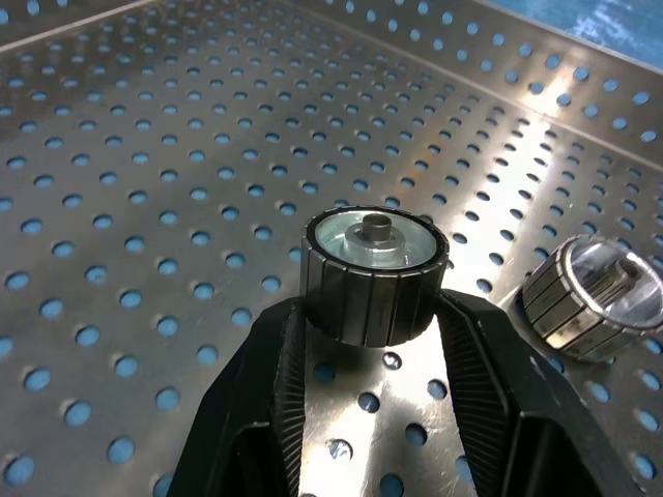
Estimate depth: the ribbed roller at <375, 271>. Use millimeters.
98
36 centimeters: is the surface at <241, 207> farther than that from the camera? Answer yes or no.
No.
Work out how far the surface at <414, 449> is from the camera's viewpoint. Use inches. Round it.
4
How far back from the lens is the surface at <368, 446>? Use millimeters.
113
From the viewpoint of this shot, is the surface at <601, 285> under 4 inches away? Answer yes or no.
No.
